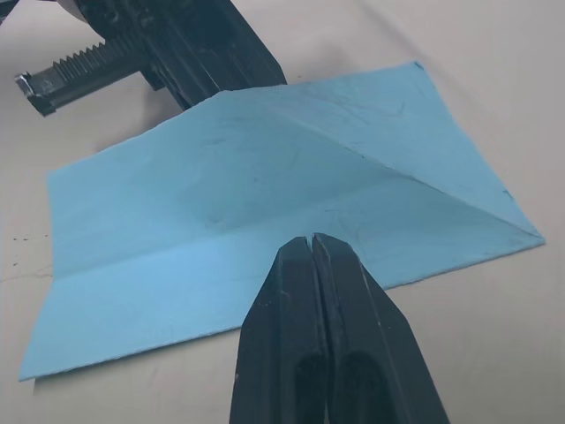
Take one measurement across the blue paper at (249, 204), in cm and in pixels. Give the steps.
Actual span ≈ 14.9 cm
Edges: (53, 255), (473, 146)
Span in pixels = √((473 - 53)² + (255 - 146)²) = 434 px
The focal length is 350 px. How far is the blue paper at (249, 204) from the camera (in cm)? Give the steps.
Distance = focal length · actual span / span in pixels = 350 · 14.9 / 434 = 12.0 cm
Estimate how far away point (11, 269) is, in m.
0.121
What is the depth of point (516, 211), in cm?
10.1
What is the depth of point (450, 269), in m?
0.096
